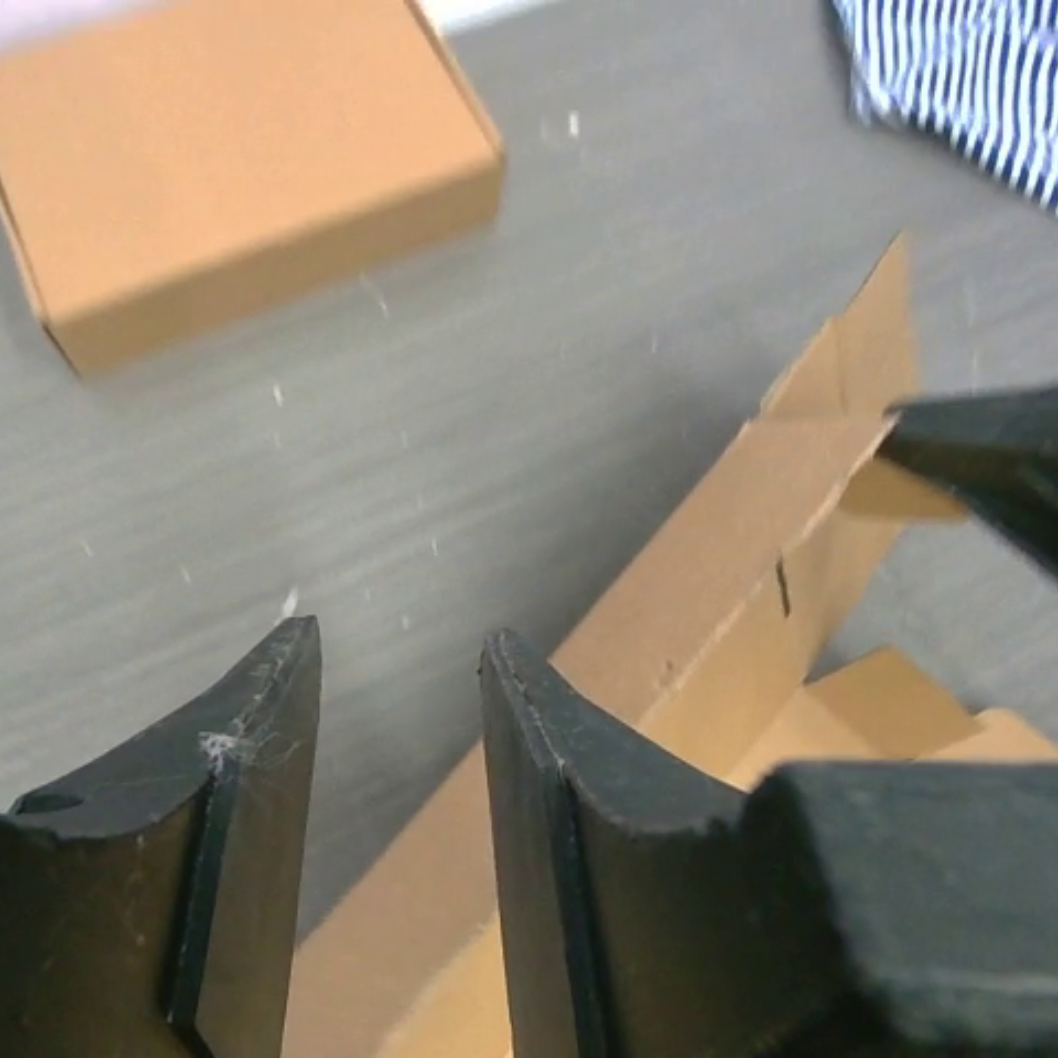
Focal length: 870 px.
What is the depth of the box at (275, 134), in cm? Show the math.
Actual size: about 25.7 cm
Endpoints: (8, 226), (458, 72)
Size in pixels = sqrt((458 - 8)^2 + (226 - 72)^2) = 476 px
Depth = focal length * actual size / size in pixels = 870 * 25.7 / 476 = 47.0 cm
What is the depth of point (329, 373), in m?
0.486
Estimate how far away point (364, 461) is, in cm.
46.8
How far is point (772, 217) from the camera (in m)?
0.521
